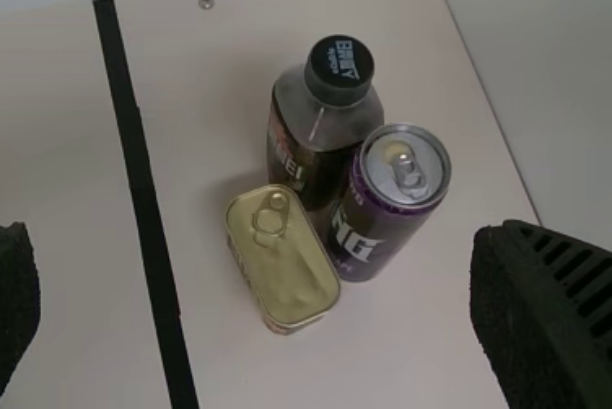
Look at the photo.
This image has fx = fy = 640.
longest dimension the gold tin
Round it. Answer in a sentence.
Answer:
Measured along its longest side, the gold tin is about 0.10 m.
Distance from the bottle at (326,106) to the gold tin at (272,240)? Round it. Answer in a sentence.
Answer:
The gold tin at (272,240) and the bottle at (326,106) sit about 0.11 m from each other.
The bottle and the gold tin: which is further from the camera? Answer in a sentence.
Answer:
Seen from the camera, of the bottle and the gold tin the further one is the gold tin.
How broad is the can at (402,167)? Round it. Answer in a sentence.
Answer:
The true width of the can at (402,167) is 0.05 m.
how wide would u say the gold tin is
Round it. Answer in a sentence.
Answer:
The gold tin is approximately 0.06 m in width.
How far does the camera sit from the can at (402,167)? Round it. Answer in a sentence.
Answer:
The estimated depth of the can at (402,167) from the camera is 0.37 m.
